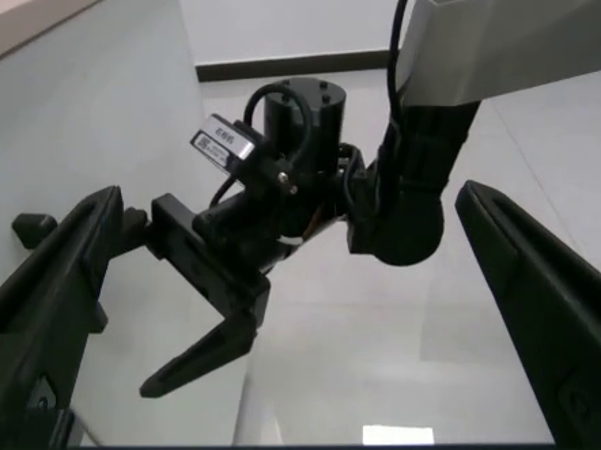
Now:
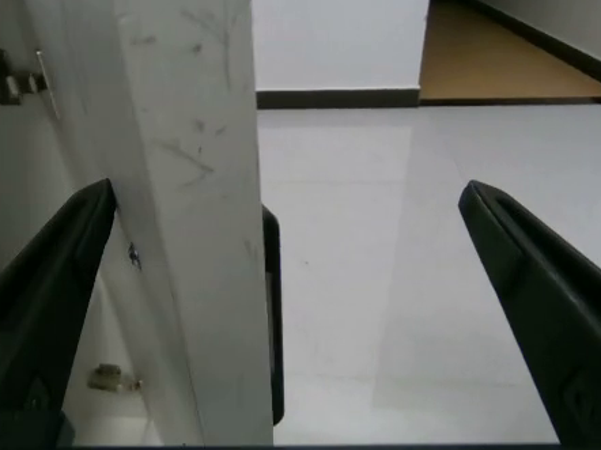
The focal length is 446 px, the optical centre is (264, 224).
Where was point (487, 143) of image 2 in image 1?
[539, 97]
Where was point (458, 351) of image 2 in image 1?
hidden
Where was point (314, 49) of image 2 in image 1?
[366, 15]
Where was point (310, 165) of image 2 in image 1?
[366, 127]
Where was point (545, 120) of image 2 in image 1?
out of view
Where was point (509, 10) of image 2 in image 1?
out of view
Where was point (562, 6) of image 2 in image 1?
out of view
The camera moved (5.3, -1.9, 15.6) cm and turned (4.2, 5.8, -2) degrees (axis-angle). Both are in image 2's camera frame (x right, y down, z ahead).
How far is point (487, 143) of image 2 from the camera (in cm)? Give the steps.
In image 1: (539, 97)
Lens distortion: small
Corrected for the turn = (539, 97) rotated by (-4.2, -5.8, 2) degrees = (480, 146)
Shift in x = 480 - 487 = -7 px, too small to triangulate
Depth ≈ 144.5 cm
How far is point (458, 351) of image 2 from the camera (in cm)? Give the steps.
In image 1: hidden, so can't triangulate
Depth ≈ 83.0 cm
